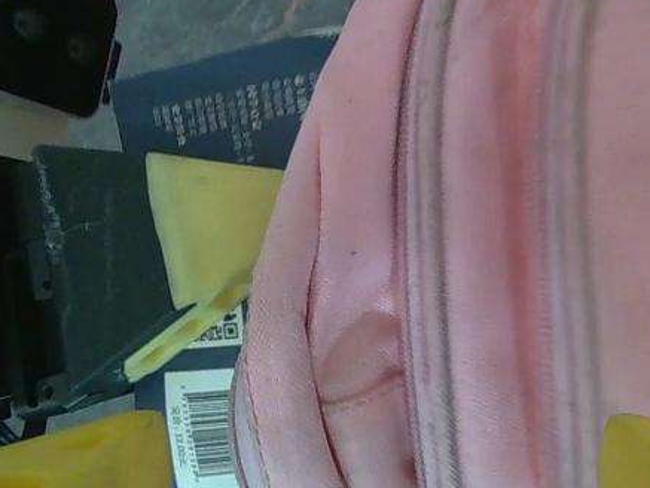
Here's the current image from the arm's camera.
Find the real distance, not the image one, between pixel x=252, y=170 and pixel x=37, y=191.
Just about 2.1 inches.
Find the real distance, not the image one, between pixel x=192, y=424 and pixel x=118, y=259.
Just about 2.0 inches.
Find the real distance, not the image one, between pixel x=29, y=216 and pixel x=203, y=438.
Just about 2.8 inches.
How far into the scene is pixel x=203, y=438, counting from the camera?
It's 6.2 inches away.
